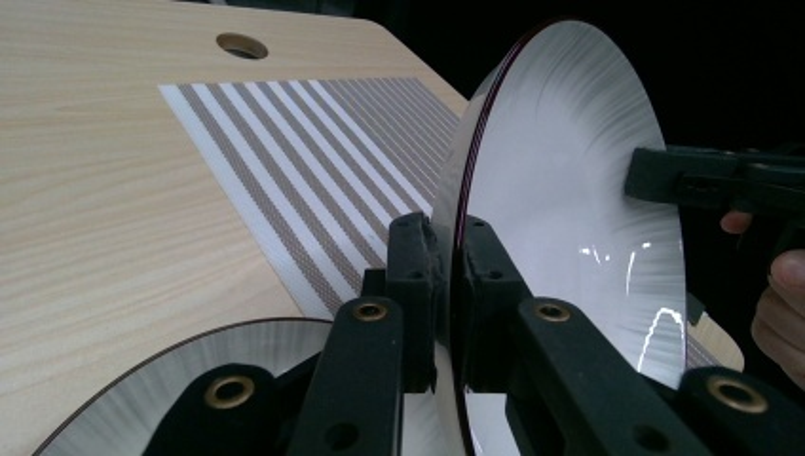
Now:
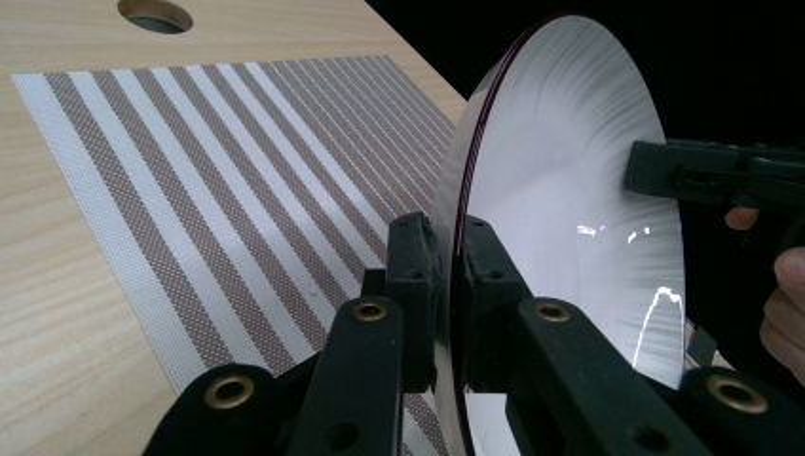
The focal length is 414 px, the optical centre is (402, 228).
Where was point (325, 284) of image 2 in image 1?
[382, 234]
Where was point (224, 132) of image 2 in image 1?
[300, 128]
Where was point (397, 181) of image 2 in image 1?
[431, 169]
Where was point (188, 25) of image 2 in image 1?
[264, 54]
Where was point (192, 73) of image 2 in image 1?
[273, 87]
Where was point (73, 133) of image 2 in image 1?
[200, 124]
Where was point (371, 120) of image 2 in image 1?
[407, 125]
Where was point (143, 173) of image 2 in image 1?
[248, 153]
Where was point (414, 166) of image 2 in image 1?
[443, 159]
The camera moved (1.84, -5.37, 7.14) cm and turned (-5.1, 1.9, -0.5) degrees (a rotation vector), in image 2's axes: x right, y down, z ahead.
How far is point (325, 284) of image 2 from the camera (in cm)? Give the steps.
In image 1: (382, 234)
Lens distortion: small
With the camera's turn undone = (382, 234) rotated by (5.1, -1.9, 0.5) degrees = (368, 197)
Disparity in y = 197 - 284 = -87 px
Pixels from centre = 197 - 228 = -31 px
Depth = (focal length * move down - pixels from centre * move ahead) / disparity = (414 * (-5.37) - (-31) * 7.14) / (-87) = (-2223.18 - (-221.34)) / (-87) = -2001.84 / (-87) = 23.0 cm
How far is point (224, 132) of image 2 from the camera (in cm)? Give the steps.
In image 1: (300, 128)
Lens distortion: small
With the camera's turn undone = (300, 128) rotated by (5.1, -1.9, 0.5) degrees = (283, 86)
Disparity in x = 283 - 224 = 59 px
Pixels from centre = 283 - 402 = -119 px
Depth = (focal length * move right - pixels from centre * move ahead) / disparity = (414 * 1.84 - (-119) * 7.14) / 59 = (761.76 - (-849.66)) / 59 = 1611.42 / 59 = 27.3 cm
